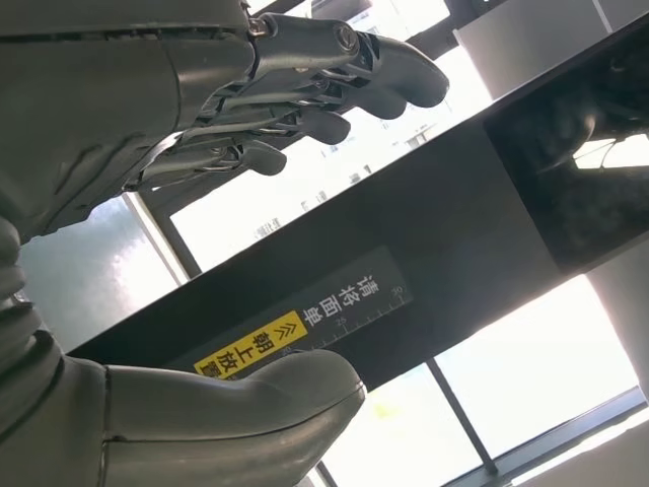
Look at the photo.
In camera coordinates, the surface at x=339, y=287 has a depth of 31.5 centimeters.
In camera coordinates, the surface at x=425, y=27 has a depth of 200.0 centimeters.
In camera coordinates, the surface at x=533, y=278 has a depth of 30.8 centimeters.
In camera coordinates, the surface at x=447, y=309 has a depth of 31.3 centimeters.
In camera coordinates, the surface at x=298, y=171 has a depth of 216.1 centimeters.
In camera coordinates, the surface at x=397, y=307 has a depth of 31.5 centimeters.
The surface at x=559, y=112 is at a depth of 30.0 centimeters.
